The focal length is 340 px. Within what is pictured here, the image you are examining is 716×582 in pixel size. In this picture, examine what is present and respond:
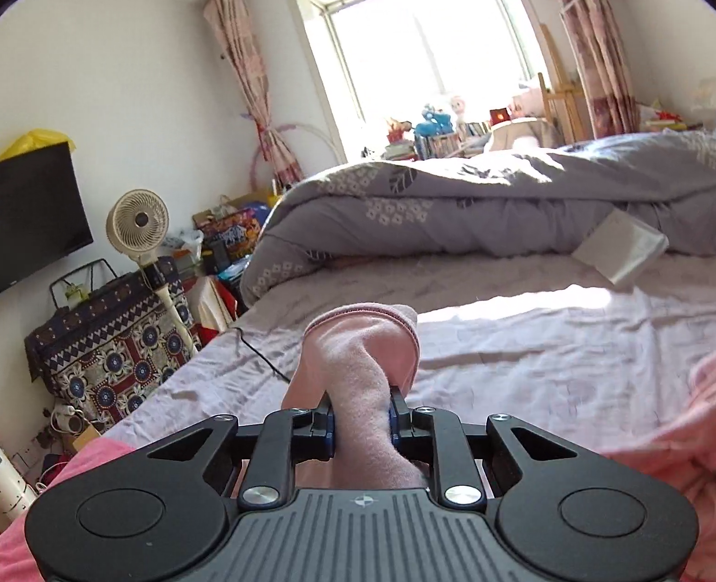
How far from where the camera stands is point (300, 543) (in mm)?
43

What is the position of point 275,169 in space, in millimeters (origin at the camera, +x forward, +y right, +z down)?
(2252, -572, -849)

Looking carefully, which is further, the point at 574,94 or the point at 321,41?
the point at 321,41

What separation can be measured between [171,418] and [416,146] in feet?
8.560

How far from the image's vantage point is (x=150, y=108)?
5.212ft

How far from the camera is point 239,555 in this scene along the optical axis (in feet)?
0.127

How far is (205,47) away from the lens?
199.4cm

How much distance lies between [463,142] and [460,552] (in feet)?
9.053

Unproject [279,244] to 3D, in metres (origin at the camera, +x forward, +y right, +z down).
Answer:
(0.832, -0.192, -0.114)

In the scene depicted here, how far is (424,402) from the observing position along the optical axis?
32.1cm

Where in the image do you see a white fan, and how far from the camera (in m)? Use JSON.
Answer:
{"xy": [138, 225], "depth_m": 1.123}

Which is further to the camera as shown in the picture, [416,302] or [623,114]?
[623,114]

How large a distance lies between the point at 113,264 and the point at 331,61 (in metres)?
2.171

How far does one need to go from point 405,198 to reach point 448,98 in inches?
90.45

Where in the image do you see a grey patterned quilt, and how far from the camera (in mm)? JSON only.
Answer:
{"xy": [494, 211], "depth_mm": 623}

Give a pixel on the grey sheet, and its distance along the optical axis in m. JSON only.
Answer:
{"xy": [540, 344], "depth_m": 0.357}

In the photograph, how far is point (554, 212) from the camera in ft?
1.859

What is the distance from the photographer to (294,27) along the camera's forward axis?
1.888 meters

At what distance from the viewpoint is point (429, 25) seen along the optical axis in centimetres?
220.6

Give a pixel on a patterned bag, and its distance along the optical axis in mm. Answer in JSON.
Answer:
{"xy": [108, 331], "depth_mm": 1088}

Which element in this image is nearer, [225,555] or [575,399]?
[225,555]
